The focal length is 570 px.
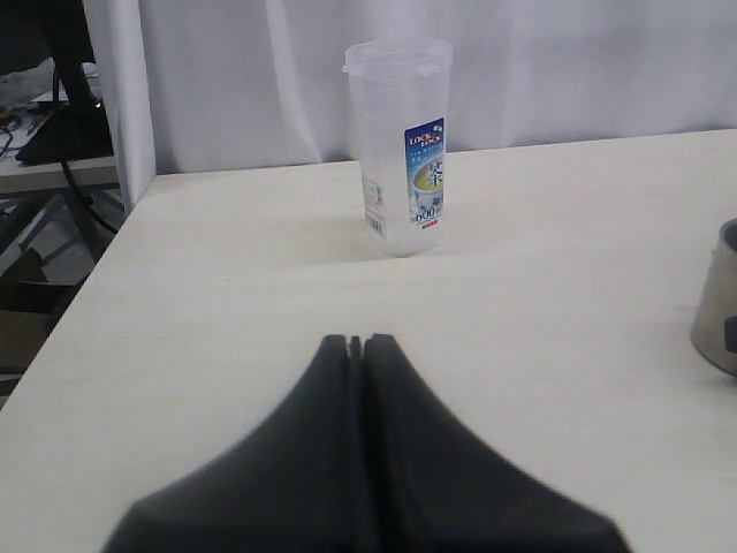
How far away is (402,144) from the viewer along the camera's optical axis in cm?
43.6

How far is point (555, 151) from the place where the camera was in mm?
661

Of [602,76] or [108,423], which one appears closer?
[108,423]

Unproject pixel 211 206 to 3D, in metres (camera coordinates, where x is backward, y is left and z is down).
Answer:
(-0.610, 0.167, -0.047)

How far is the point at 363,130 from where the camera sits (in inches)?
17.76

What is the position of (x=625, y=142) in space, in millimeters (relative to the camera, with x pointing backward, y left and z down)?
(-668, -304, -127)

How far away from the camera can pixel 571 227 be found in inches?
20.34

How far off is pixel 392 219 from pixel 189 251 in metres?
0.199

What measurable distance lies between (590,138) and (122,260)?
540mm

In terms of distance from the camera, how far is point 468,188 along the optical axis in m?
0.599

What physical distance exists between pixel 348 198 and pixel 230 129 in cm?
17.3

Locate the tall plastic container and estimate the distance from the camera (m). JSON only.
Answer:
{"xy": [400, 149], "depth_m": 0.438}

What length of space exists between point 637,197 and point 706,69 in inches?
8.52

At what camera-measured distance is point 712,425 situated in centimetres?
32.5

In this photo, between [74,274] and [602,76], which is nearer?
[602,76]

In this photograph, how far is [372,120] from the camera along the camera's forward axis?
1.430 ft

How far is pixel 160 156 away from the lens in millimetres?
686

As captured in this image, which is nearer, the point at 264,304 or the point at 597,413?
the point at 597,413
